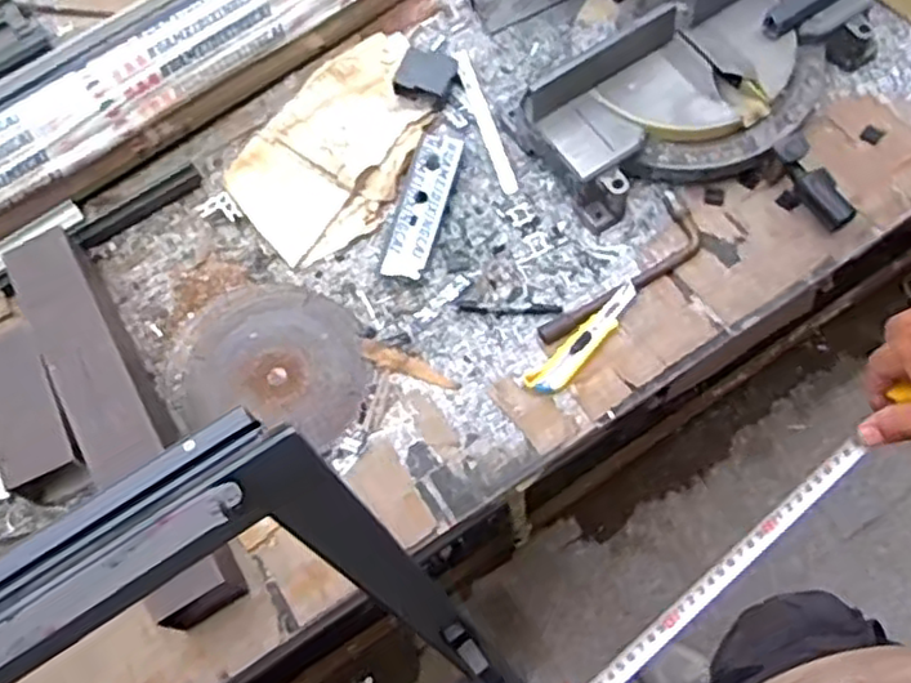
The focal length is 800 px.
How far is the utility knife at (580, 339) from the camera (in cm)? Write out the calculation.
Edge pixels: (530, 391), (637, 293)
Real size across the view ≈ 17.7 cm
Size in the image = √((637 - 530)² + (391 - 293)²) = 145 px
Depth = focal length × real size / size in the image = 800 × 17.7 / 145 = 97.7 cm
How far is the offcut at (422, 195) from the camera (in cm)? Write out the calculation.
Edge pixels: (448, 128), (397, 278)
Real size across the view ≈ 21.0 cm
Size in the image = √((448 - 397)² + (278 - 128)²) = 158 px
Depth = focal length × real size / size in the image = 800 × 21.0 / 158 = 106.3 cm
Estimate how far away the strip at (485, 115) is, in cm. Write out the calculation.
Edge pixels: (455, 51), (513, 196)
Real size across the view ≈ 21.6 cm
Size in the image = √((513 - 455)² + (196 - 51)²) = 156 px
Depth = focal length × real size / size in the image = 800 × 21.6 / 156 = 110.8 cm
